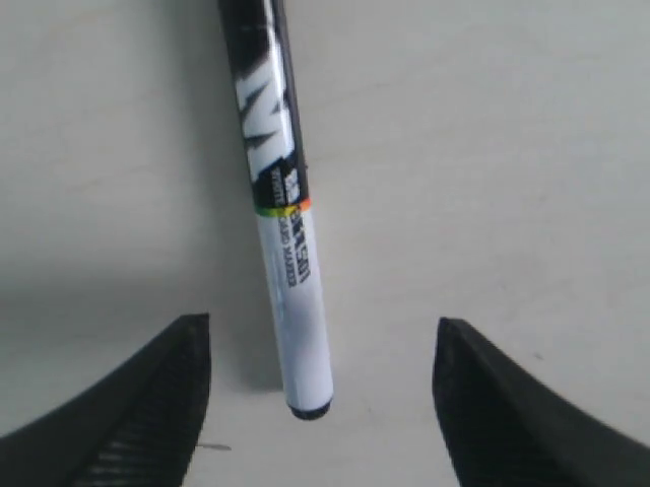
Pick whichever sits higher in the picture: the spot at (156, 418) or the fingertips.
In the picture, the fingertips appear higher than the spot at (156, 418).
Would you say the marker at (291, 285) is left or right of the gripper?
I'd say left.
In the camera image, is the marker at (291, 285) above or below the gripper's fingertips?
In the camera image, the marker at (291, 285) is above the gripper's fingertips.
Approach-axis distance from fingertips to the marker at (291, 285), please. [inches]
The marker at (291, 285): 0.7 inches.
